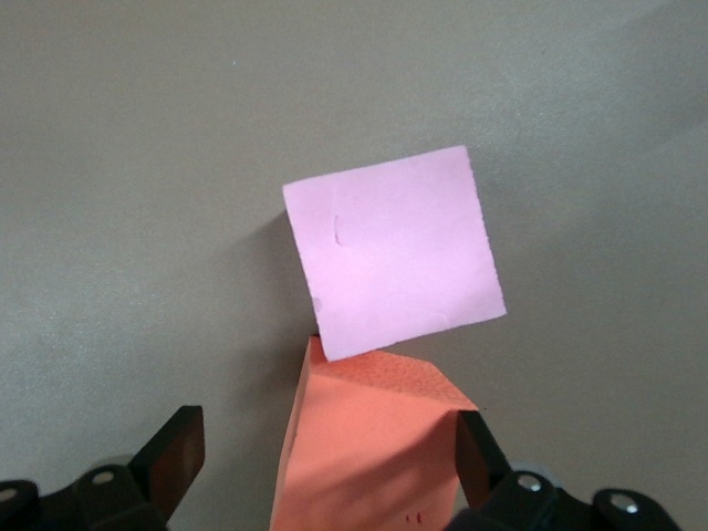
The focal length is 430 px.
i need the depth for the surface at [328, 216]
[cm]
I'd say 13.8 cm.
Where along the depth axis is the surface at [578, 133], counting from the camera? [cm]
Approximately 20.7 cm.
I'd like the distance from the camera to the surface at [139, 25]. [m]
It's about 0.184 m away.
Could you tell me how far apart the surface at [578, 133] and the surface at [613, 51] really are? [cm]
Roughly 4.4 cm in a straight line.
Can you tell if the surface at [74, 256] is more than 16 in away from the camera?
no
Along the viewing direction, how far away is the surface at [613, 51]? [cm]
20.7 cm, roughly.
